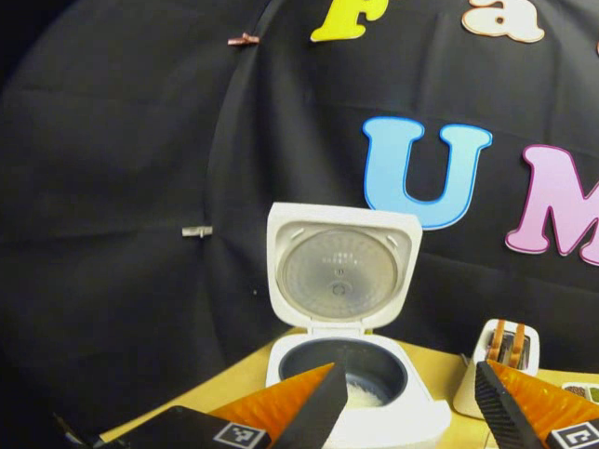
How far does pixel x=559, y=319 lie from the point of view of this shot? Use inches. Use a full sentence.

From the lens, pixel x=559, y=319 is about 18.7in away.

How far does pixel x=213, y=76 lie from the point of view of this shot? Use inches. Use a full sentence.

From the lens, pixel x=213, y=76 is about 32.5in away.

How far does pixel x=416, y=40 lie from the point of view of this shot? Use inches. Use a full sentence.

From the lens, pixel x=416, y=40 is about 24.8in away.

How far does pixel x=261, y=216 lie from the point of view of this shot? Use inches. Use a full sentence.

From the lens, pixel x=261, y=216 is about 35.2in away.

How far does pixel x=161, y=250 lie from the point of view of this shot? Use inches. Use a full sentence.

From the lens, pixel x=161, y=250 is about 32.7in away.

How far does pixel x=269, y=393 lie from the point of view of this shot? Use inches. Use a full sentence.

From the lens, pixel x=269, y=393 is about 4.5in away.

